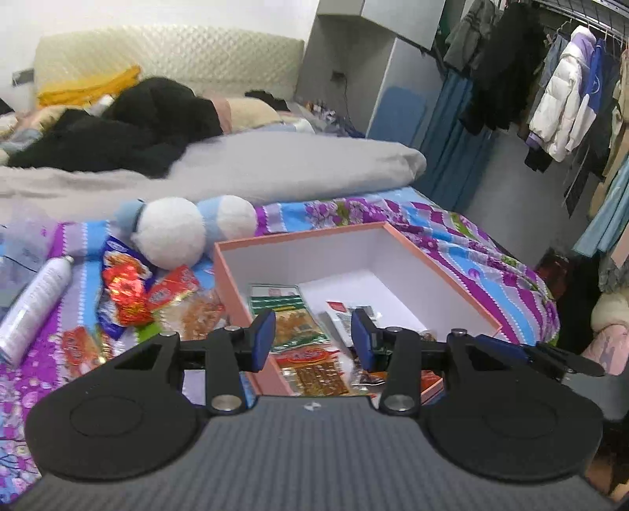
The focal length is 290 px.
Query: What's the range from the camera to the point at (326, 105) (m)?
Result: 2.156 metres
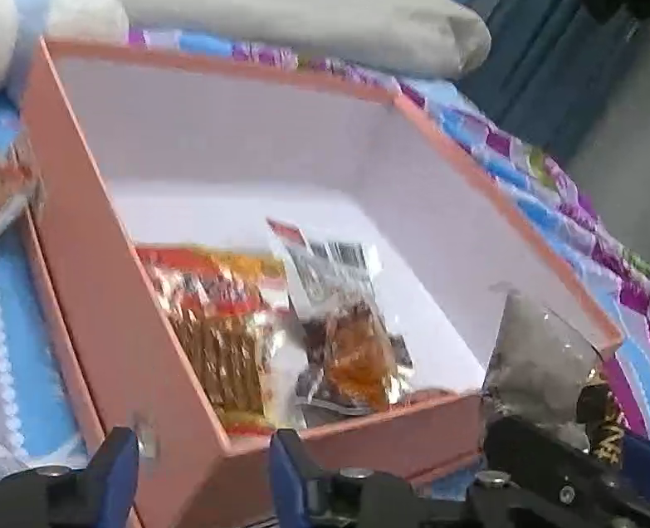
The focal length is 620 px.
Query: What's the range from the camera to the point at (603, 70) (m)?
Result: 2.216 metres
